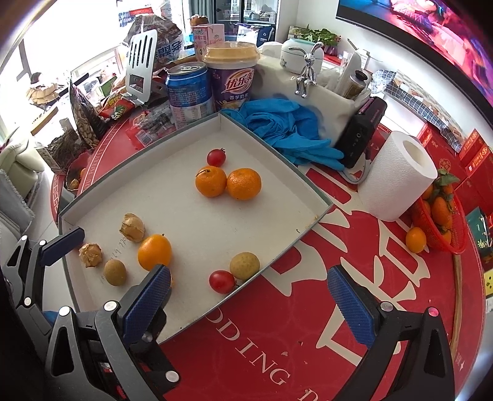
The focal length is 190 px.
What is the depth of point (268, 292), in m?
0.173
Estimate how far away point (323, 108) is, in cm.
21.3
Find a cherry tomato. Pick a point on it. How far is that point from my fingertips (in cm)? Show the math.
Where the fingertips would meet: at (250, 263), depth ≈ 12.9 cm
Cherry tomato: at (222, 281), depth ≈ 15.8 cm
Ahead = object depth − fingertip depth = 15.8 − 12.9 = 2.9 cm
Right of the fingertips ≈ -2.4 cm
Down from the fingertips ≈ 2.5 cm
Distance = √(ahead² + right² + down²) = √(2.9² + (-2.4)² + 2.5²) = 4.5 cm
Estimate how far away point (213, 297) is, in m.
0.167
